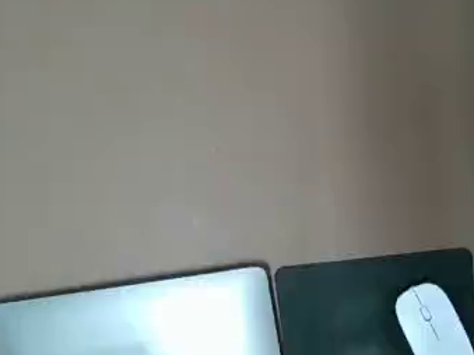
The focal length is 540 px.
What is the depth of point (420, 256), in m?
0.565
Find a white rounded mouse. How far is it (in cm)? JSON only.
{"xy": [431, 326], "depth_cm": 55.7}
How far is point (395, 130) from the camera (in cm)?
54.3
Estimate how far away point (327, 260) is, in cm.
56.9
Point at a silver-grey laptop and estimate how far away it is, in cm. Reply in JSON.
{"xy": [176, 354], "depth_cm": 57.9}
